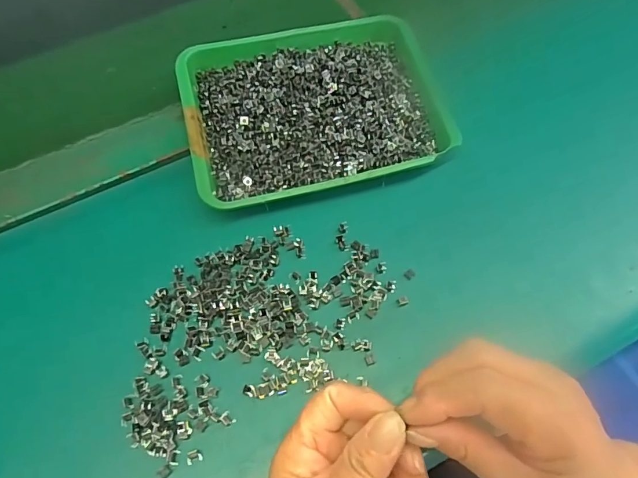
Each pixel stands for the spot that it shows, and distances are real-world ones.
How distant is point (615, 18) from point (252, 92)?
412 millimetres

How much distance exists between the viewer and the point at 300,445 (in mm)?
219

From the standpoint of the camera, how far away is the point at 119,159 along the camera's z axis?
38.1cm

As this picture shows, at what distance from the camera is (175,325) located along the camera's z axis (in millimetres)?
312

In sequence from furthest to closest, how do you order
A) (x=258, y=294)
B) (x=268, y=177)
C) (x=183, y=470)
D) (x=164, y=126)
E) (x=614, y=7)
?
1. (x=614, y=7)
2. (x=164, y=126)
3. (x=268, y=177)
4. (x=258, y=294)
5. (x=183, y=470)

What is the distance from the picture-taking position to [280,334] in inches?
12.06

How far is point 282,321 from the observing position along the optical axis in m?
0.310

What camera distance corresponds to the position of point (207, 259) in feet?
1.103

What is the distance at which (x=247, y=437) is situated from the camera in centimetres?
27.6

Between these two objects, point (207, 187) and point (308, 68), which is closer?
point (207, 187)

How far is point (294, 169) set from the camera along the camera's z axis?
355 mm

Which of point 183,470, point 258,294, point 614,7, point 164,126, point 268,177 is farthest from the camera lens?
point 614,7

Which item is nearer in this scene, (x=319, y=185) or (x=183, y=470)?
(x=183, y=470)

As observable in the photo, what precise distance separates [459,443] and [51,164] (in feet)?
1.270

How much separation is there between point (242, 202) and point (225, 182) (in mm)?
28

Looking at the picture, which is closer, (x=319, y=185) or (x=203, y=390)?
(x=203, y=390)

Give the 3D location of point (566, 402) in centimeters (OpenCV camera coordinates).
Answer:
(10.5, 7.0, 18.7)

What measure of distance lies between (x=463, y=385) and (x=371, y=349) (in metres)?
0.114

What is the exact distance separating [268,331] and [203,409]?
0.217 ft

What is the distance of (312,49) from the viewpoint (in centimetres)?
40.8

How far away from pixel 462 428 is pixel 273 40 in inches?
14.04

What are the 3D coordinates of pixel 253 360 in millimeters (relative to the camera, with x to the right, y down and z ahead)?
(-45, 83, 298)

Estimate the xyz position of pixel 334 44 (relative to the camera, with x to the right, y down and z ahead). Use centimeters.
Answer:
(1.4, -18.4, 42.4)
